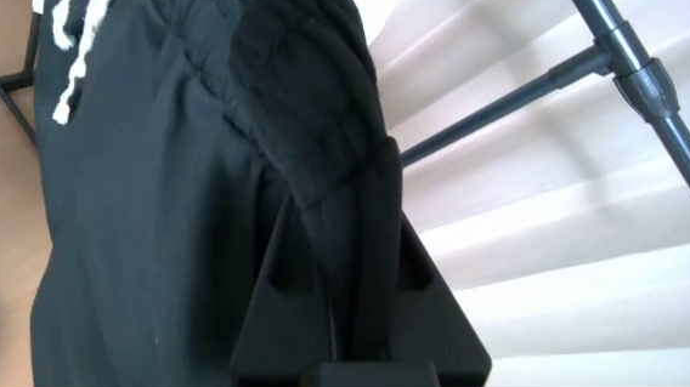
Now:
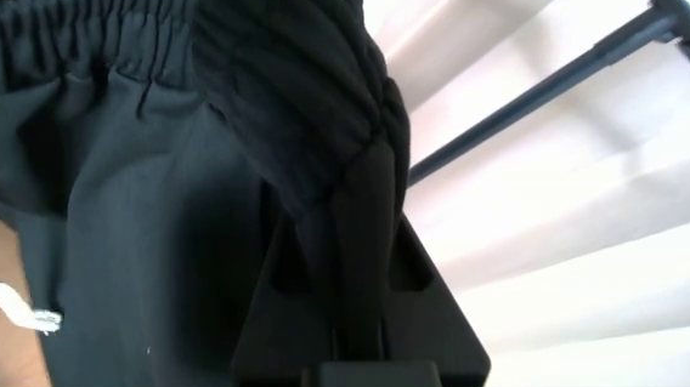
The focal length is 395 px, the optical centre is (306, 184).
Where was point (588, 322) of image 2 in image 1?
[543, 337]
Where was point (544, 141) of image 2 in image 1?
[523, 161]
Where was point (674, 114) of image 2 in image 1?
[637, 151]
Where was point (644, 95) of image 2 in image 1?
[613, 130]
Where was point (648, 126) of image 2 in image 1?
[613, 159]
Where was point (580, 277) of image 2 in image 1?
[540, 293]
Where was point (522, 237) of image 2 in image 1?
[493, 248]
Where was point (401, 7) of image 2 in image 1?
[411, 21]
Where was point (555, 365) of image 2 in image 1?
[509, 377]
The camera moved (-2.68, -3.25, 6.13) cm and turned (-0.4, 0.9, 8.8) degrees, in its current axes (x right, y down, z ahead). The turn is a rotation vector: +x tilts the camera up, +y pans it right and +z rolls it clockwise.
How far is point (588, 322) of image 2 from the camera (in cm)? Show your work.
Same point in image 1: (543, 337)
Lens distortion: small
Corrected for the turn = (543, 337) rotated by (0.4, -0.9, -8.8) degrees = (554, 295)
Parallax in x = 554 - 588 = -34 px
Pixels from centre = 554 - 306 = 248 px
Depth = (focal length × move right - pixels from centre × move ahead) / parallax = (395 × (-2.68) - 248 × 6.13) / (-34) = (-1058.6 - 1520.24) / (-34) = -2578.84 / (-34) = 75.8 cm
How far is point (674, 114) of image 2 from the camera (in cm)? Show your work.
Same point in image 1: (637, 151)
Lens distortion: small
Corrected for the turn = (637, 151) rotated by (0.4, -0.9, -8.8) degrees = (618, 99)
Parallax in x = 618 - 674 = -56 px
Pixels from centre = 618 - 306 = 312 px
Depth = (focal length × move right - pixels from centre × move ahead) / parallax = (395 × (-2.68) - 312 × 6.13) / (-56) = (-1058.6 - 1912.56) / (-56) = -2971.16 / (-56) = 53.1 cm
